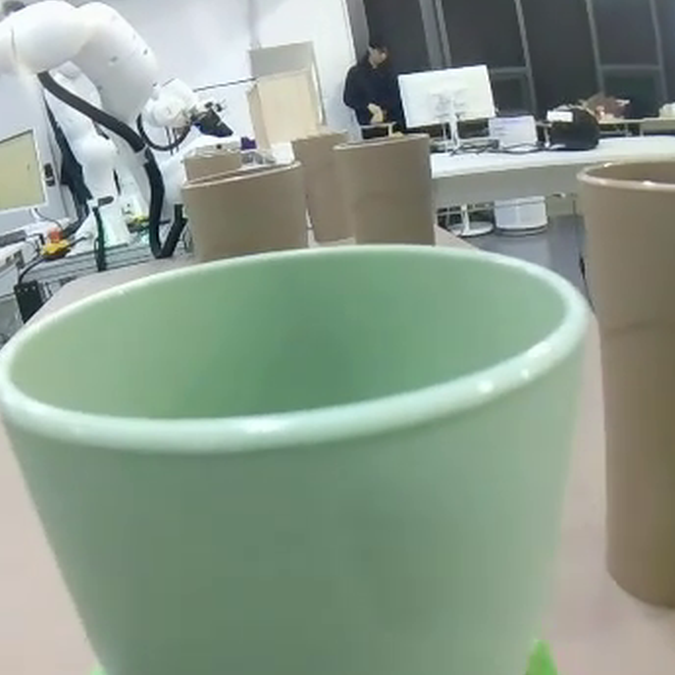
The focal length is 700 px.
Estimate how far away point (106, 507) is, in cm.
6.6
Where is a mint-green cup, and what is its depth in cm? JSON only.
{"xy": [295, 509], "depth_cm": 6.1}
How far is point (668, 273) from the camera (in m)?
0.189
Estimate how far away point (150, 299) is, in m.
0.111
